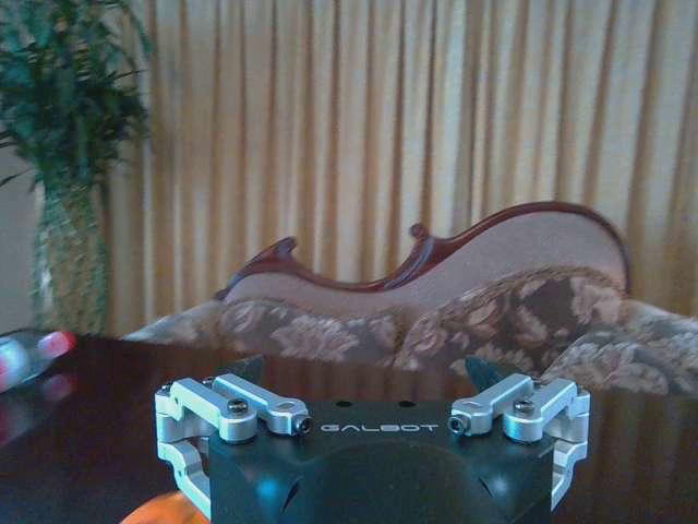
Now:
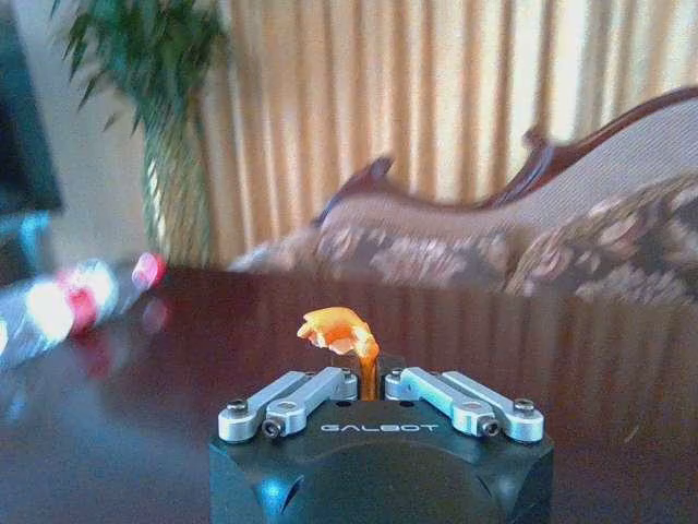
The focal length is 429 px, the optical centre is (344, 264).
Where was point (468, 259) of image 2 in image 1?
[361, 335]
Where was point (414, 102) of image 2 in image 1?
[319, 191]
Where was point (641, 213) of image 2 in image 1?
[499, 300]
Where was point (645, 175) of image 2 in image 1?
[502, 269]
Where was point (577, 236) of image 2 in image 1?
[451, 317]
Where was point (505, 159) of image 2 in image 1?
[395, 248]
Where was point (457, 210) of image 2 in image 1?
[353, 290]
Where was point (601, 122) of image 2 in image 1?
[471, 223]
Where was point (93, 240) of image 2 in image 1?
out of view
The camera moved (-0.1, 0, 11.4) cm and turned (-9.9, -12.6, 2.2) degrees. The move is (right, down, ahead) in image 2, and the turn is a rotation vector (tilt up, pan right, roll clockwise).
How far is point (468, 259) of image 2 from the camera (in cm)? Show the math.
Same point in image 1: (361, 335)
Lens distortion: small
Corrected for the turn = (361, 335) rotated by (9.9, 12.6, -2.2) degrees = (459, 259)
Parallax in x = 459 - 468 = -9 px, too small to triangulate
Estimated depth ≈ 144.0 cm
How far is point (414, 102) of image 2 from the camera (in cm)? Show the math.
Same point in image 1: (319, 191)
Lens distortion: small
Corrected for the turn = (319, 191) rotated by (9.9, 12.6, -2.2) degrees = (411, 109)
Parallax in y = 109 - 102 = 7 px, too small to triangulate
Estimated depth ≈ 209.9 cm
